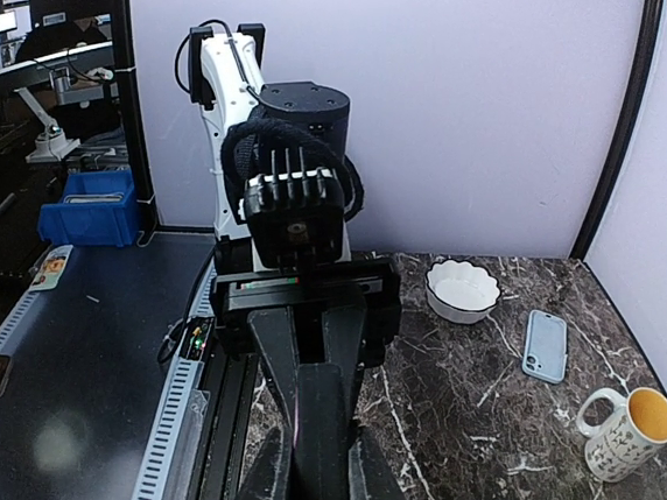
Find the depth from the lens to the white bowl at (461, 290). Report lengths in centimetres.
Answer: 70.9 cm
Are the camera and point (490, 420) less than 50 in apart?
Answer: yep
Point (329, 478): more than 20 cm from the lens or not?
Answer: nope
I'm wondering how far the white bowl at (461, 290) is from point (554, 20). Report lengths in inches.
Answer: 21.5 in
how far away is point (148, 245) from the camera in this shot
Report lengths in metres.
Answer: 0.781 m
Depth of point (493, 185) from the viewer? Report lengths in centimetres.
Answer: 79.3 cm
